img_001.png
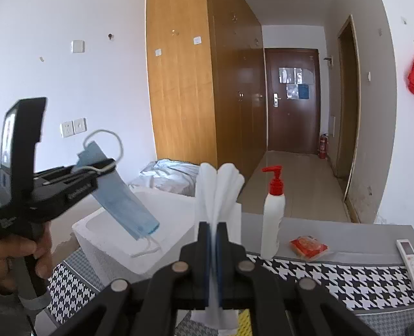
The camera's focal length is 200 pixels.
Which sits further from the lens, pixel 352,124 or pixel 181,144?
Pixel 352,124.
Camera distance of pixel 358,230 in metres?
About 0.40 meters.
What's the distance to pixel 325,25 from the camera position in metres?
About 2.31 meters.
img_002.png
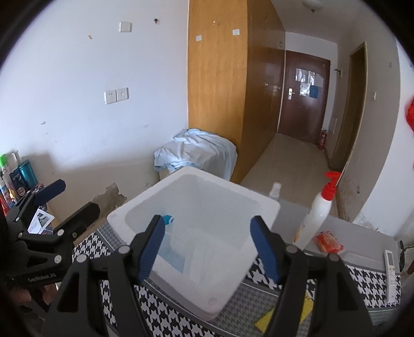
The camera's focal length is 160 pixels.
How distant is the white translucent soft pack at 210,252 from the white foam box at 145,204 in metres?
About 0.17 meters.
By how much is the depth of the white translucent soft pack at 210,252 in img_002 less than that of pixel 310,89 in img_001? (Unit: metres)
2.78 meters.
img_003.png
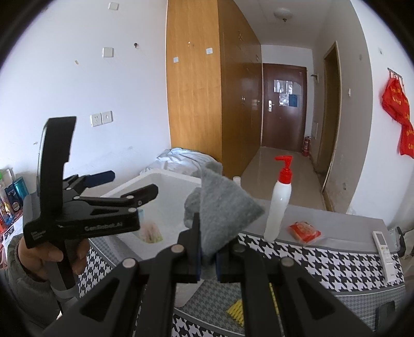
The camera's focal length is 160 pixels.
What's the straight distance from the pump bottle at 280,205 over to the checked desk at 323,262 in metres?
About 0.18 meters.
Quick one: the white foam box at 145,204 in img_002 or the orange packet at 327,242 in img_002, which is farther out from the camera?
The orange packet.
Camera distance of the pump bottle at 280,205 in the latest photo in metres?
About 0.29 meters.
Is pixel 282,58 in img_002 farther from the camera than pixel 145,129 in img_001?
Yes.
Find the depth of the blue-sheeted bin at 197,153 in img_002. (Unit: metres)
About 1.23 meters.
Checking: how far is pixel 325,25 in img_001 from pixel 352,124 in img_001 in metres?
About 1.96 meters.
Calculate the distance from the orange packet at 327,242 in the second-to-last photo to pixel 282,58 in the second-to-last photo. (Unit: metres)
About 3.26 meters.
